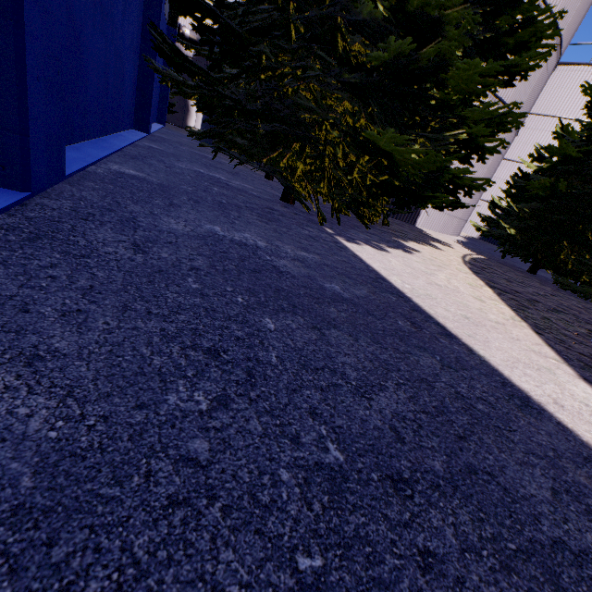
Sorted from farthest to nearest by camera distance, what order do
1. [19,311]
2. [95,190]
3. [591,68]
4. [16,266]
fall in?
[591,68] → [95,190] → [16,266] → [19,311]

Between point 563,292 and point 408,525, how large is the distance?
479 inches

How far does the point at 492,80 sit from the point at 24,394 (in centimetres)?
730

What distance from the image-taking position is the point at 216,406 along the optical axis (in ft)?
4.36

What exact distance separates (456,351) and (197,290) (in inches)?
92.3

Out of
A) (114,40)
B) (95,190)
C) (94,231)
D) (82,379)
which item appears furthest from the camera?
(114,40)

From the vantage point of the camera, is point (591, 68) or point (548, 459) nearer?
point (548, 459)

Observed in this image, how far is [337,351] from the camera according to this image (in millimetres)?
2068

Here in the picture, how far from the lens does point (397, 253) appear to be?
20.1 feet

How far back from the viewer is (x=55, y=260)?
1.92 metres

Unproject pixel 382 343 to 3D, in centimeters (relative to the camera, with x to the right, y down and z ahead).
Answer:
(70, 38, 239)

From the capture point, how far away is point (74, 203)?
2859mm

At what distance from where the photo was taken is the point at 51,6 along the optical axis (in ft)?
8.17

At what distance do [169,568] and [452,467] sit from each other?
1.31 metres

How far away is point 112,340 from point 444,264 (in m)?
7.12

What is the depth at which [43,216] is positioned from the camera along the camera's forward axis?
94.9 inches

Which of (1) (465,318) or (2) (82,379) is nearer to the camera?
(2) (82,379)

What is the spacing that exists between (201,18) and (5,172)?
16.4 ft

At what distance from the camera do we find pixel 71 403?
3.69ft

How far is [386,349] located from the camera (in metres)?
2.33

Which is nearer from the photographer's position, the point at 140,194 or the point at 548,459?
the point at 548,459

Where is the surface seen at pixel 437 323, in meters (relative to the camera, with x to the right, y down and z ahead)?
(1.54, 0.30, 3.23)

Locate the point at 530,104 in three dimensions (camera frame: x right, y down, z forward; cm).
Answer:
(1141, -934, 1441)
